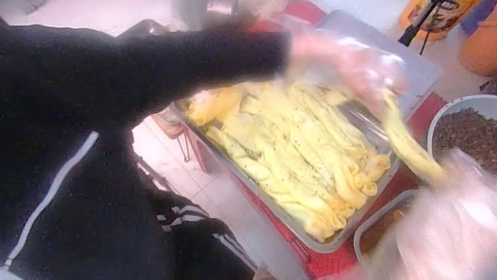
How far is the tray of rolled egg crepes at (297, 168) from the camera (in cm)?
44.9
